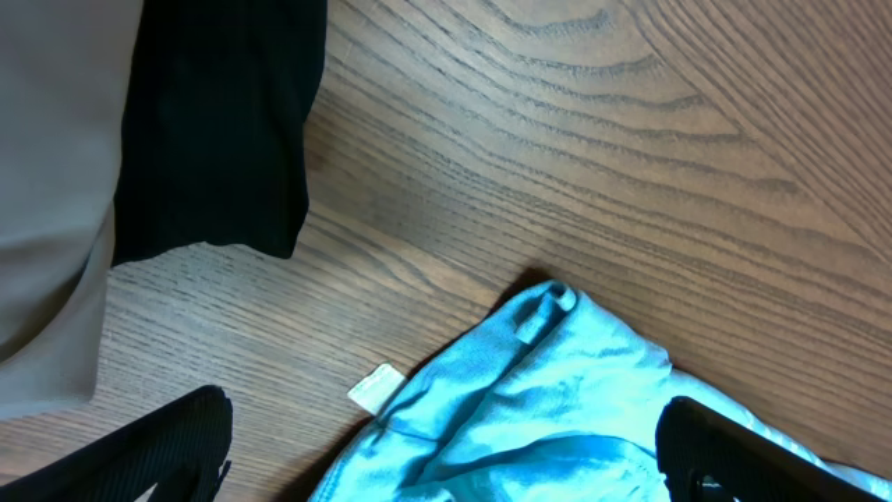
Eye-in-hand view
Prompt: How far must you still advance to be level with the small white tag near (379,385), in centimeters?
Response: About 10.2 centimeters along the axis.

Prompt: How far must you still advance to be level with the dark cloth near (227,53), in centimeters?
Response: About 4.0 centimeters along the axis.

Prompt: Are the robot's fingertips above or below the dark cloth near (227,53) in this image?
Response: In the image, the robot's fingertips are below the dark cloth near (227,53).

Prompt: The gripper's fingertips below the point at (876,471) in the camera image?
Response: No.

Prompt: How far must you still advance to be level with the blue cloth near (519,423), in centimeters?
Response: About 8.7 centimeters along the axis.

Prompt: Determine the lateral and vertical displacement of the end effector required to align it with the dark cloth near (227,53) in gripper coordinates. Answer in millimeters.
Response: The in-plane displacement from the gripper axis to the dark cloth near (227,53) amounts to 49 millimeters to the left and 68 millimeters up.

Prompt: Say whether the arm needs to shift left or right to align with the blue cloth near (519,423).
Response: My answer: right.

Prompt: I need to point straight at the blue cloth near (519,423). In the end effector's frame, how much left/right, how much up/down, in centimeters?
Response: Aligning the claw with the blue cloth near (519,423) in the gripper frame takes 3.5 centimeters to the right and 9.6 centimeters down.

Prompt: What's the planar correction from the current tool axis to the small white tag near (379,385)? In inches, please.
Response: In gripper coordinates, pointing the fingers straight at the small white tag near (379,385) calls for a shift of 1.3 inches to the left and 3.4 inches down.

